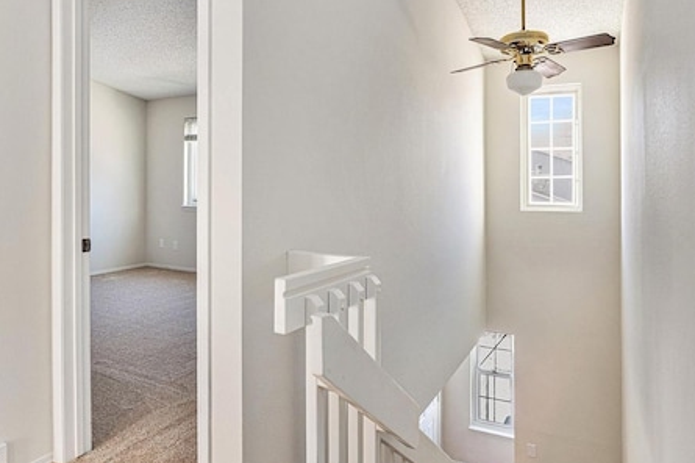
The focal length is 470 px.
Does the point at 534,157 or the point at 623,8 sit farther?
the point at 534,157

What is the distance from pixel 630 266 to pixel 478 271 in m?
1.95

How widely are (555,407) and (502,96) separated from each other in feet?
12.2

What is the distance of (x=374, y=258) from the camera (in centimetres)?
254

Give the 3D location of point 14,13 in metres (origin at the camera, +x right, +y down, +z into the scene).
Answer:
(-1.25, -0.82, 1.80)

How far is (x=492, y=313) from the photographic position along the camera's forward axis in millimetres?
5659

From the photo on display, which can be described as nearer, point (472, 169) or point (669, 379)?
point (669, 379)

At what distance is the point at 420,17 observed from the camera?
10.9ft

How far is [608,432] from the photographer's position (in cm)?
511

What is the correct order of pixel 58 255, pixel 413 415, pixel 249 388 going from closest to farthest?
pixel 413 415 < pixel 249 388 < pixel 58 255

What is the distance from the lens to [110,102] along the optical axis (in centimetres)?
714

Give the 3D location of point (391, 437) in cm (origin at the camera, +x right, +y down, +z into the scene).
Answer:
(12, 57, 131)

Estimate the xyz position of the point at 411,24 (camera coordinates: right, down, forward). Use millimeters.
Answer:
(442, -1415, 3137)

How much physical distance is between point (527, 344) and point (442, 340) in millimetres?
2135

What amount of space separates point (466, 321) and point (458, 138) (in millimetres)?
1844

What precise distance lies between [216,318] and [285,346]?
0.32 meters

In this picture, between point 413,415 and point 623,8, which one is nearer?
point 413,415

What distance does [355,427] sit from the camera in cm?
128

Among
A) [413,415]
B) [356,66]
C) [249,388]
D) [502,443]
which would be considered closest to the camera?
[413,415]

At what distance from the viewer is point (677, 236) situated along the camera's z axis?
59.8 inches

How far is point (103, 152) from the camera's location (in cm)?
709

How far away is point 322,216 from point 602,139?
14.0 feet

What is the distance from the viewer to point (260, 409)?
1.64 m
